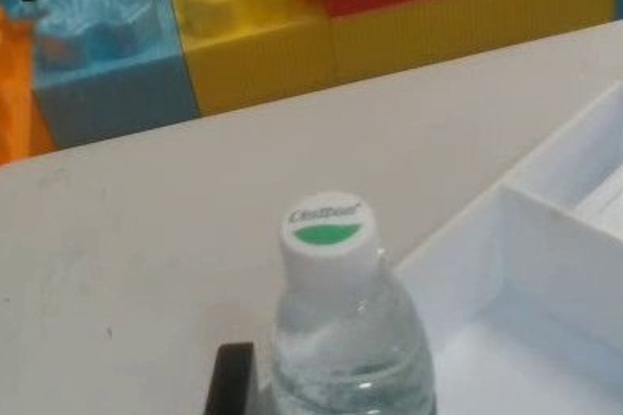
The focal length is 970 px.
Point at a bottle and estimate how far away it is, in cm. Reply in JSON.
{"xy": [353, 366], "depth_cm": 31.9}
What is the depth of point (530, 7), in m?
0.971
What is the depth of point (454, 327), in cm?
49.1
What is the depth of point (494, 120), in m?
0.631
